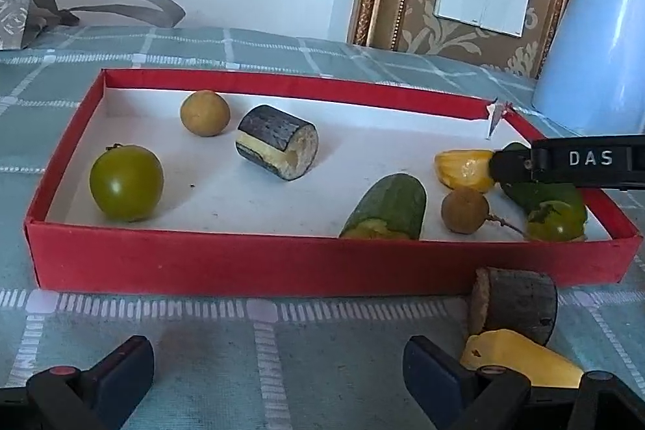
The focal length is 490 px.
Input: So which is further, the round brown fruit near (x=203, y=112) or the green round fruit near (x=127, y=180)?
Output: round brown fruit
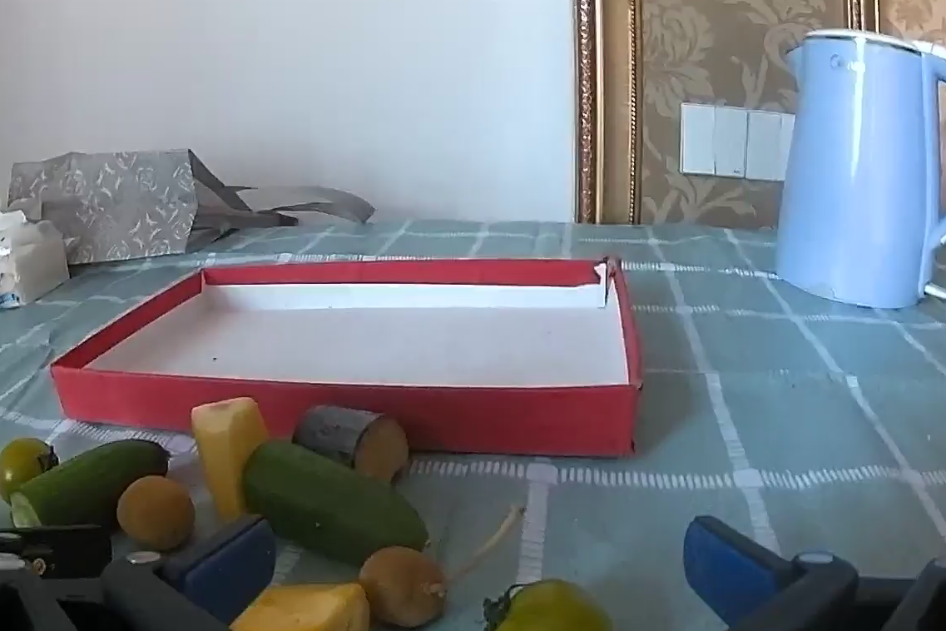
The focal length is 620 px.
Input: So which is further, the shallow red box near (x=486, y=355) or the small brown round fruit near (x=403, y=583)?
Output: shallow red box
